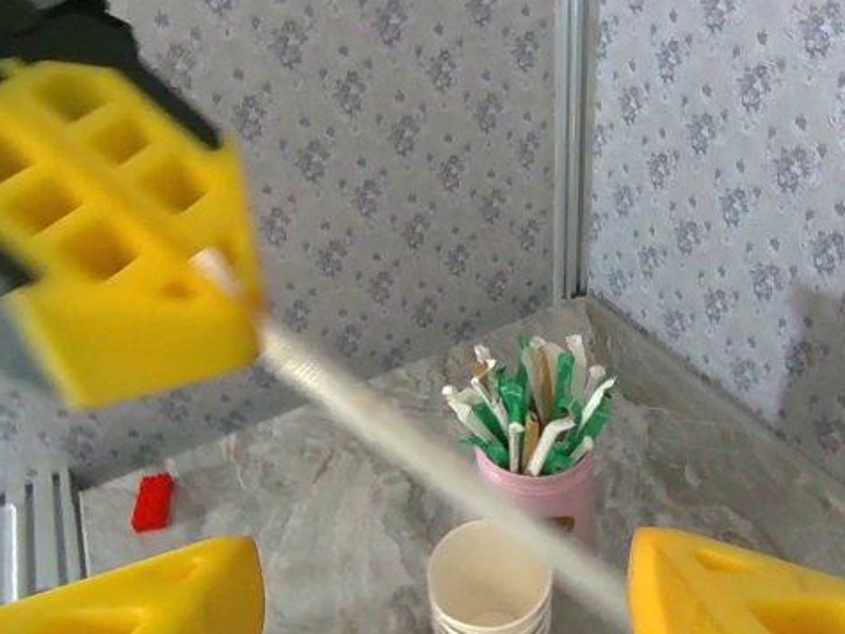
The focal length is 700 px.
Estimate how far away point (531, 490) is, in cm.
56.8
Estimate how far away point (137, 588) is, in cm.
7.4
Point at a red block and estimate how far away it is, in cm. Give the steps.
Position in the image: (153, 497)
Opposite edges: (148, 529), (157, 475)
Size in pixels = √((157 − 148)² + (529 − 475)²) = 55 px
Physical size ≈ 6.0 cm
Distance from the camera = focal length × physical size ÷ size in pixels = 700 × 6.0 ÷ 55 = 76.4 cm
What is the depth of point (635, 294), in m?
0.955
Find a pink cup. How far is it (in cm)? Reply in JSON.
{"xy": [561, 497], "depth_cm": 57.7}
